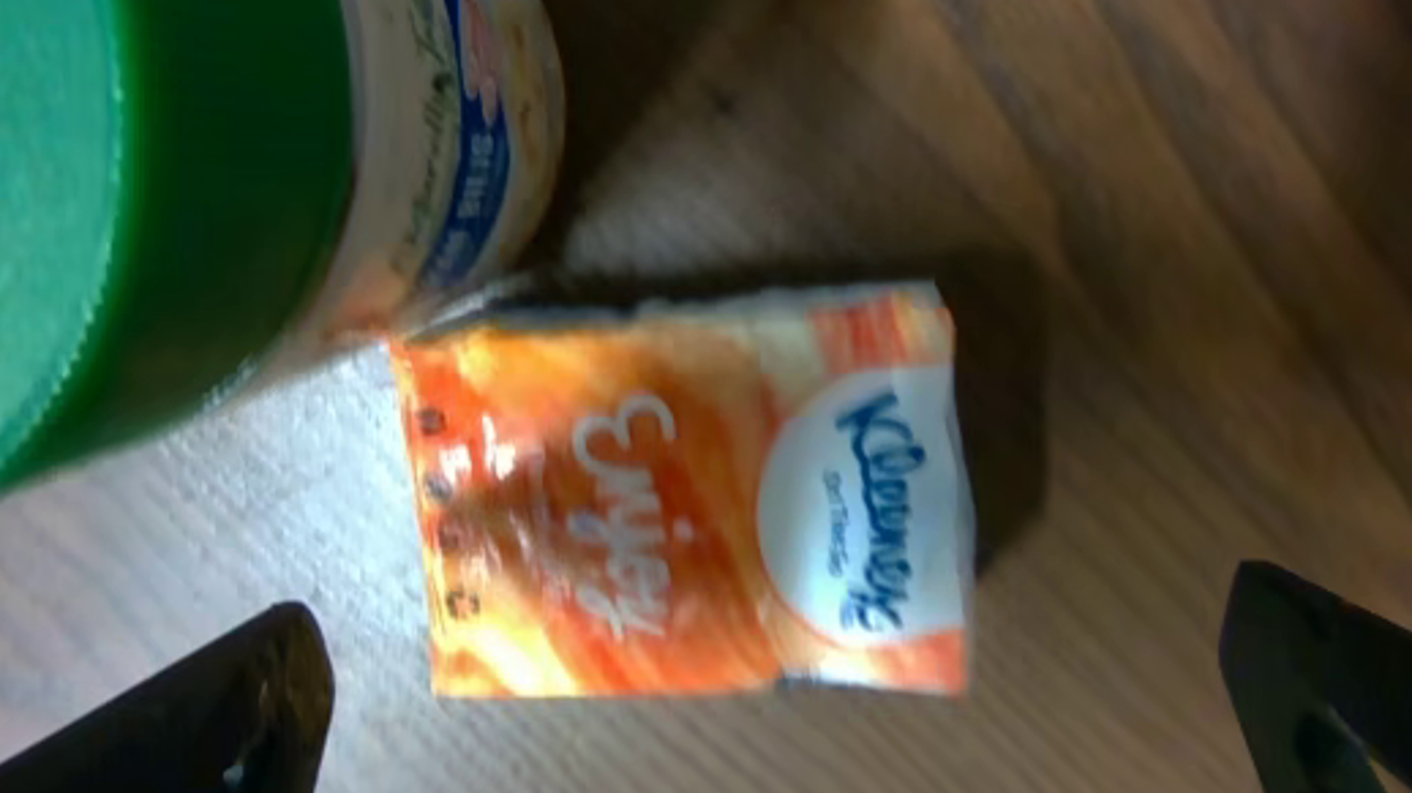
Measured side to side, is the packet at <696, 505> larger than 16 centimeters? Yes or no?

no

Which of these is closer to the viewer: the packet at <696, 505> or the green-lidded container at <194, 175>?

green-lidded container

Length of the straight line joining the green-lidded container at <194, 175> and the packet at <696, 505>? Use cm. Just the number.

6.7

